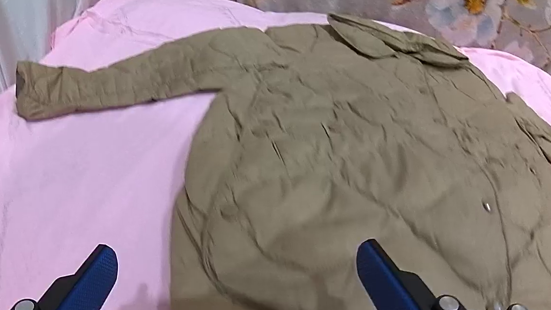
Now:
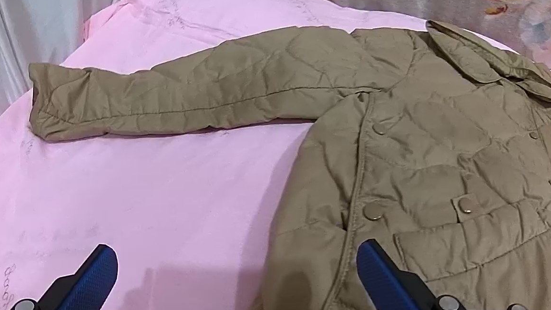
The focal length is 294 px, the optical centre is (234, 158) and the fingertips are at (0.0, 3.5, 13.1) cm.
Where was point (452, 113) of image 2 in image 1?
[338, 78]
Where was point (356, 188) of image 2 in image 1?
[248, 120]
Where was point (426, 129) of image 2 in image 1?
[311, 87]
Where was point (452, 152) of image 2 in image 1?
[331, 99]
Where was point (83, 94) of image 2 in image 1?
[58, 84]
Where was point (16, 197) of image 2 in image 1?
[9, 158]
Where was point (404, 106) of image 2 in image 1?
[297, 75]
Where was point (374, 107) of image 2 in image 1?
[270, 76]
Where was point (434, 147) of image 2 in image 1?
[316, 97]
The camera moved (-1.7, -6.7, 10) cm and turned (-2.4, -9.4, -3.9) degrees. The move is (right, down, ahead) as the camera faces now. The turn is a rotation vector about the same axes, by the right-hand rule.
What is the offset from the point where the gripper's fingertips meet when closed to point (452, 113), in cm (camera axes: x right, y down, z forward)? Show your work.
Match in image 1: (338, 78)
Lens distortion: too large to triangulate
Depth by eye ≈ 24.1 cm
Right of the camera ≈ 22.5 cm
Down from the camera ≈ -4.7 cm
Offset = (right, down, depth) - fingertips = (22.5, -4.7, 24.1) - (0.0, 3.5, 13.1) = (22.5, -8.2, 11.0) cm
Between the fingers? no
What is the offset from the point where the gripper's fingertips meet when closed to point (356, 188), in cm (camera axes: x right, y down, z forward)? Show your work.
Match in image 1: (248, 120)
Lens distortion: small
Without the rotation = (248, 120) rotated by (2.4, 9.4, 3.9) degrees = (300, 109)
Disparity in y = 109 - 188 = -79 px
Pixels from centre = 109 - 158 = -49 px
Depth = (focal length * move down - pixels from centre * move ahead) / disparity = (294 * (-6.7) - (-49) * 10) / (-79) = (-1969.8 - (-490)) / (-79) = -1479.8 / (-79) = 18.7 cm
Right of the camera ≈ 8.3 cm
Down from the camera ≈ 2.0 cm
Offset = (right, down, depth) - fingertips = (8.3, 2.0, 18.7) - (0.0, 3.5, 13.1) = (8.3, -1.5, 5.6) cm
Between the fingers? no
